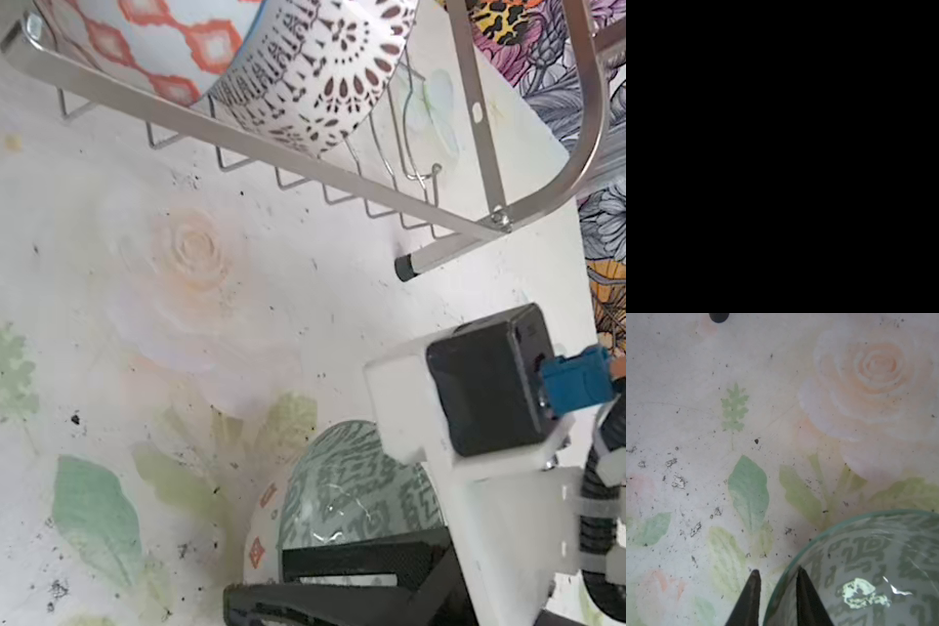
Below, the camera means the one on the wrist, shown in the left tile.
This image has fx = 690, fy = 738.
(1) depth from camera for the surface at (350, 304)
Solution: About 16.6 in
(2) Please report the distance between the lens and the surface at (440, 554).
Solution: About 8.6 in
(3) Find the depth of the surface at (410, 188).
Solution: About 20.3 in
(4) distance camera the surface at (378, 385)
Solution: About 7.3 in
